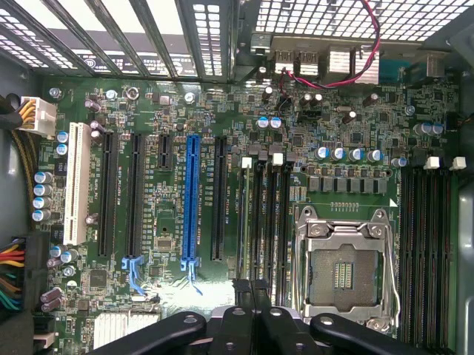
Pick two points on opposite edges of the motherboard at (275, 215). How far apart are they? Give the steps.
Real size ≈ 27.3 cm
Opposite edges: (42, 215), (411, 215)
Size in pixels = 411 - 42 = 369 px
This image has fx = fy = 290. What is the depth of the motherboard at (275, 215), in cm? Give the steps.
Depth = focal length * real size / size in pixels = 290 * 27.3 / 369 = 21.5 cm
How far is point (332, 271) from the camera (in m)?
0.218
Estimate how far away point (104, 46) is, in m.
0.172
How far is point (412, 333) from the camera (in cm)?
21.8
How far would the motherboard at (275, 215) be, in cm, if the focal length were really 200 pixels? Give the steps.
Depth = focal length * real size / size in pixels = 200 * 27.3 / 369 = 14.8 cm
